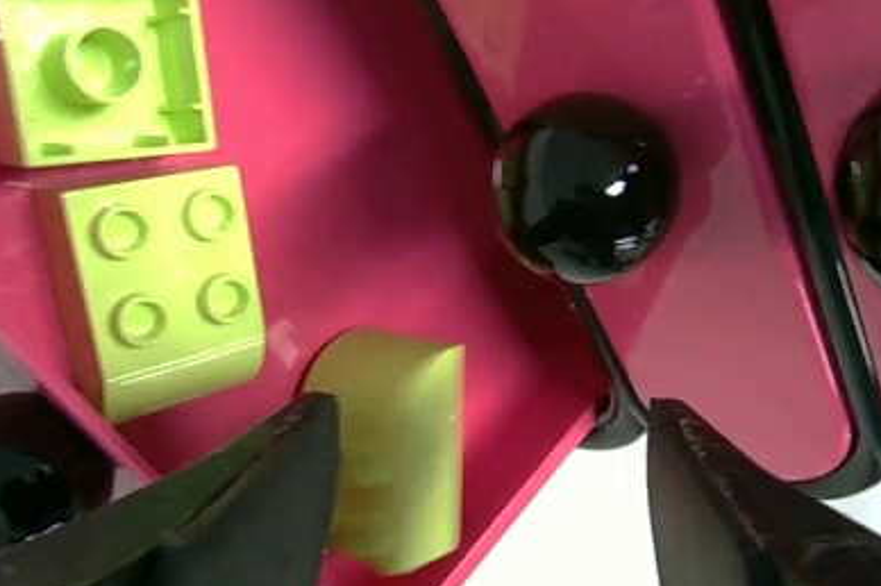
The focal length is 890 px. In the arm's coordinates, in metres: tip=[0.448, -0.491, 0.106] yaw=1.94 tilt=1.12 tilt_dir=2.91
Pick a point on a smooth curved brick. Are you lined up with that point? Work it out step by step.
Smooth curved brick: pixel (384, 446)
Going straight down, the gripper lands at: (355, 395)
Gap right in the picture ~ 0.005 m
Gap up in the picture ~ -0.010 m
Picture right, in the arm's axes = (cos(yaw), sin(yaw)) = (cos(1.94), sin(1.94)) = (-0.361, 0.933)
Picture up, in the arm's axes = (-sin(yaw), cos(yaw)) = (-0.933, -0.361)
Move = gap right * picture right + gap up * picture up = 0.005 * (-0.361, 0.933) + (-0.010) * (-0.933, -0.361) = (0.008, 0.008) m
New position = tip + move = (0.448, -0.491) + (0.008, 0.008) = (0.456, -0.483) m
Distance to move = sqrt(0.008**2 + 0.008**2) = 0.011 m
Lined up (within 0.02 m)? 0.011 < 0.02, so yes
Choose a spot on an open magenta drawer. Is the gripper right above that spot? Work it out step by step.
Open magenta drawer: pixel (334, 126)
Going straight down, the gripper lands at: (355, 395)
Gap right in the picture ~ 0.015 m (measured parallel to the ground, though from here the point appears left of the landing spot)
Gap up in the picture ~ 0.056 m
Picture right, in the arm's axes = (cos(yaw), sin(yaw)) = (cos(1.94), sin(1.94)) = (-0.361, 0.933)
Picture up, in the arm's axes = (-sin(yaw), cos(yaw)) = (-0.933, -0.361)
Move = gap right * picture right + gap up * picture up = 0.015 * (-0.361, 0.933) + 0.056 * (-0.933, -0.361) = (-0.058, -0.006) m
New position = tip + move = (0.448, -0.491) + (-0.058, -0.006) = (0.390, -0.497) m
Distance to move = sqrt((-0.058)**2 + (-0.006)**2) = 0.058 m
Lined up (within 0.02 m)? 0.058 >= 0.02, so no
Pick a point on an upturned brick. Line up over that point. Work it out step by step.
Upturned brick: pixel (78, 62)
Going straight down, the gripper lands at: (355, 395)
Gap right in the picture ~ -0.046 m
Gap up in the picture ~ 0.058 m
Picture right, in the arm's axes = (cos(yaw), sin(yaw)) = (cos(1.94), sin(1.94)) = (-0.361, 0.933)
Picture up, in the arm's axes = (-sin(yaw), cos(yaw)) = (-0.933, -0.361)
Move = gap right * picture right + gap up * picture up = -0.046 * (-0.361, 0.933) + 0.058 * (-0.933, -0.361) = (-0.038, -0.064) m
New position = tip + move = (0.448, -0.491) + (-0.038, -0.064) = (0.410, -0.555) m
Distance to move = sqrt((-0.038)**2 + (-0.064)**2) = 0.074 m
Lined up before moving (within 0.02 m)? 0.074 >= 0.02, so no
